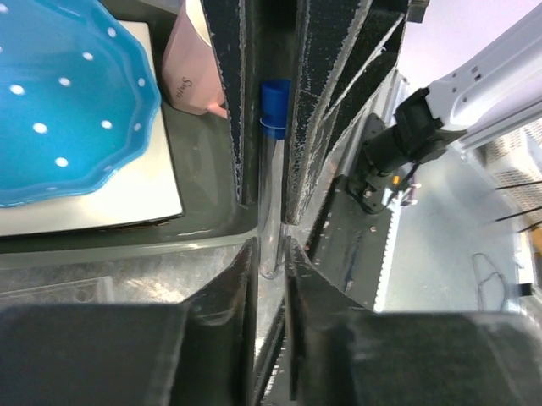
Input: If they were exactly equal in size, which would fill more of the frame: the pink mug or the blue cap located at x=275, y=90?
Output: the blue cap
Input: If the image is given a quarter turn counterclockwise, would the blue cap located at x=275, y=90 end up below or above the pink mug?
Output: above
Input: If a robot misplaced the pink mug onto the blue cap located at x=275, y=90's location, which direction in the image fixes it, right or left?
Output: left
